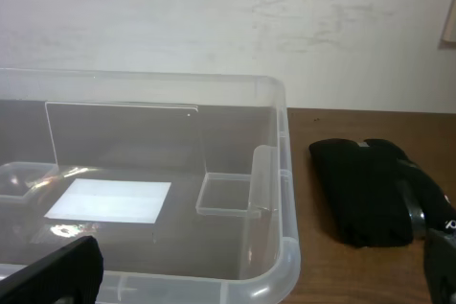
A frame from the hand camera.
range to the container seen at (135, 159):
41 cm
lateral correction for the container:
left
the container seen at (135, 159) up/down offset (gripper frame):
12 cm down
